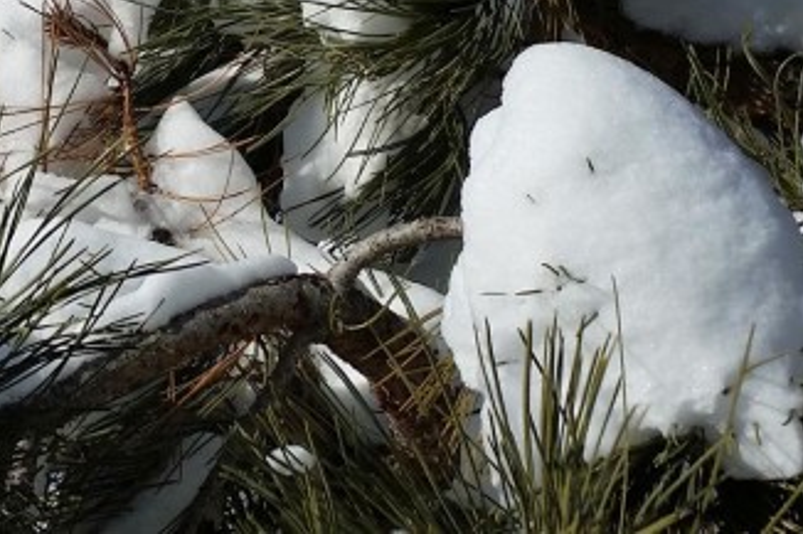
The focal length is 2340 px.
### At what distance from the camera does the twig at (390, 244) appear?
Roughly 140.2 cm from the viewpoint.

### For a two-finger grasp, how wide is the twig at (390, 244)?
Approximately 1.4 cm.

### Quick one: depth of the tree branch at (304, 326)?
Maybe 134.0 cm.

